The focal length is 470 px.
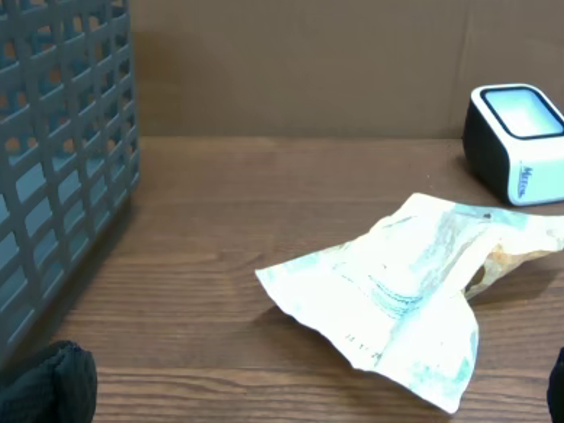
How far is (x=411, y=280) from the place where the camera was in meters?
0.31

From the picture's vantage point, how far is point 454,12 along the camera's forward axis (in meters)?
0.53

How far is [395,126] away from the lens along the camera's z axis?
0.61 metres

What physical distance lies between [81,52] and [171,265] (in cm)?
17.4

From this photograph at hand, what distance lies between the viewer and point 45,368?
0.09m

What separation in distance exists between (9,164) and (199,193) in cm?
25.5

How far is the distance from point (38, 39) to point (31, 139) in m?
0.06

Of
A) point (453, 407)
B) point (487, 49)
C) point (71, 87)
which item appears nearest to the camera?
point (453, 407)

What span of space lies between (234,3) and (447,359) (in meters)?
0.47

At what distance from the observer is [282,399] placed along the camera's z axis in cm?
28.2

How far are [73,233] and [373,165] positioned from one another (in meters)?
0.33

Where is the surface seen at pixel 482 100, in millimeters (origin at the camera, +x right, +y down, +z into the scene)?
(211, -117, 478)

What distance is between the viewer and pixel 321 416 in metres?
0.27

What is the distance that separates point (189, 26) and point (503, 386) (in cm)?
50.5

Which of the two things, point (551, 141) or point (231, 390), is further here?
point (551, 141)

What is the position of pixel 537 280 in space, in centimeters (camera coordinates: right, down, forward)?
(20.3, 5.5, 36.1)

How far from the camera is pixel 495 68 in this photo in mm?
556

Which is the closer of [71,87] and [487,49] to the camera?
[71,87]

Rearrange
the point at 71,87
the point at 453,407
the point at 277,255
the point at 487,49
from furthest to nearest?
the point at 487,49 → the point at 277,255 → the point at 71,87 → the point at 453,407

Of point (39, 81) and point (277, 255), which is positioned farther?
point (277, 255)

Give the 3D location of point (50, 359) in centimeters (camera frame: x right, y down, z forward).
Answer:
(-4.2, 2.7, 8.9)

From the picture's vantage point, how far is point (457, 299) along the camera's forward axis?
0.887ft

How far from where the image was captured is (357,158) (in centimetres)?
56.1
